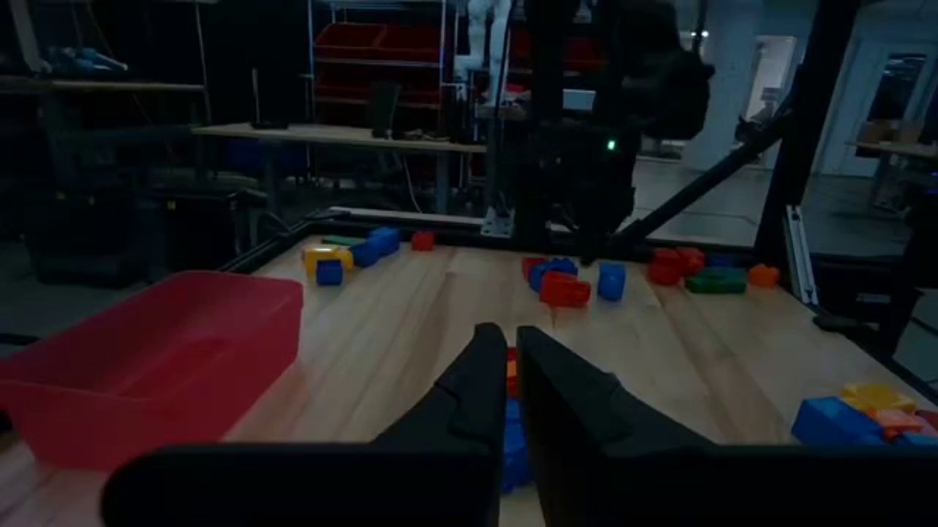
Q: Do the jaws appear to the left of the yellow block at (x=868, y=395)? Return JSON.
A: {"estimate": true}
Q: If the gripper moves 450 mm forward, will its fingertips overshoot the blue block at (x=831, y=425)? Return JSON.
A: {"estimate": true}
Q: Using the wrist camera's axes, express the position of the yellow block at (x=868, y=395) relative to the blue block at (x=831, y=425) as left/right, up/down and forward/back distances. In mm, please. Positive means right and up and forward. Return JSON.
A: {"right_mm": 58, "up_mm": 11, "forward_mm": 37}
